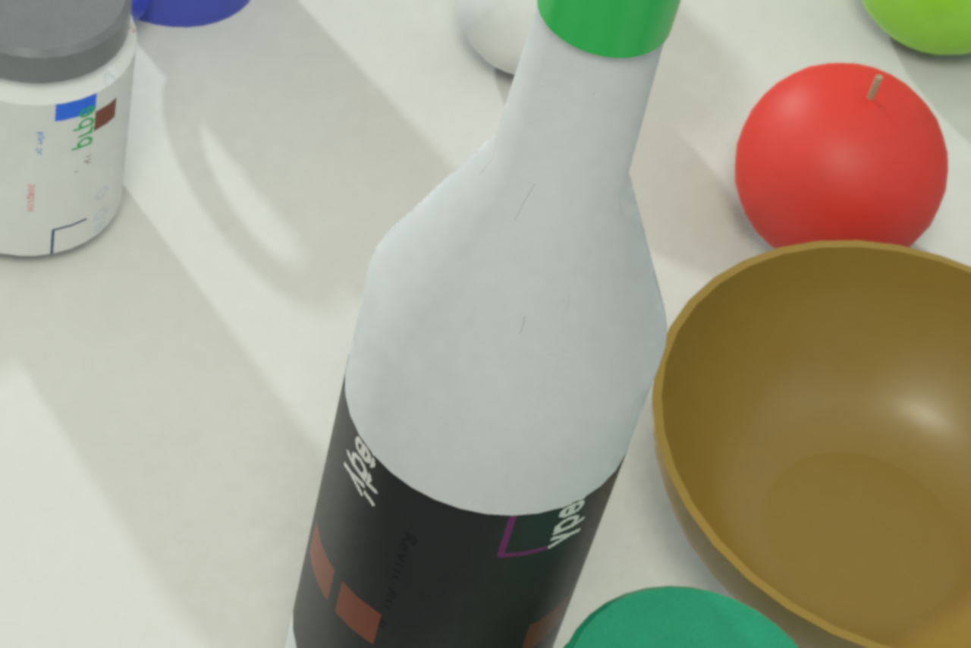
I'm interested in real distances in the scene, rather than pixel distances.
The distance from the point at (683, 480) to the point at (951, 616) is 10 centimeters.
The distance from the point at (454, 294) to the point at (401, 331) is 2 centimeters.
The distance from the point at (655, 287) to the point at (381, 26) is 37 centimeters.
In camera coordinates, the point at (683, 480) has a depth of 76 centimeters.
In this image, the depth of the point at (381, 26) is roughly 91 centimeters.
